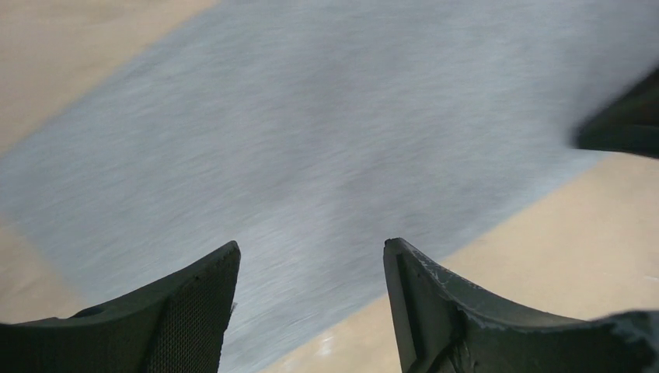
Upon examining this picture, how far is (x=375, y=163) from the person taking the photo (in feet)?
0.84

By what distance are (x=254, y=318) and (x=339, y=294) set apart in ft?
0.24

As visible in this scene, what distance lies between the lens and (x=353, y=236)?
10.50 inches

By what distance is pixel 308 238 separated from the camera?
26.4 centimetres

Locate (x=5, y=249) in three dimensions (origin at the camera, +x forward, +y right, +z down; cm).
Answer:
(24.7, -24.6, 4.5)

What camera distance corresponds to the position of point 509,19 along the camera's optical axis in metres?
0.24

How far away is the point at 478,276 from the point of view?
0.28m

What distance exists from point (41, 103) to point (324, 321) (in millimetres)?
264

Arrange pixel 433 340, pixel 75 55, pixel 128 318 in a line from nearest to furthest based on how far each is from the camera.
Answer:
pixel 128 318, pixel 433 340, pixel 75 55

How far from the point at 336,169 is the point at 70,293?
229 millimetres

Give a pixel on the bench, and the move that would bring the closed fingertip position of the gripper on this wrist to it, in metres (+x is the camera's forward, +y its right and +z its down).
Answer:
(582, 233), offset (0.134, 0.220, 0.012)

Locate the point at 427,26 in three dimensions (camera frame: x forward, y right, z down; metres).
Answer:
(0.242, 0.067, -0.119)

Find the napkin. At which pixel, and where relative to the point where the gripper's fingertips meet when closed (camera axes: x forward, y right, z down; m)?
(311, 132), offset (0.101, -0.010, -0.068)

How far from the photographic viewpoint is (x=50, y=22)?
0.729 ft

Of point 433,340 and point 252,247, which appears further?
point 252,247

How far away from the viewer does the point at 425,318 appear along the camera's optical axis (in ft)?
0.34

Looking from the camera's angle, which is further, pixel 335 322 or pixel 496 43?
pixel 335 322

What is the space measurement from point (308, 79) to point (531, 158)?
0.19 meters

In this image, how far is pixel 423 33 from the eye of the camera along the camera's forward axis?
0.24m
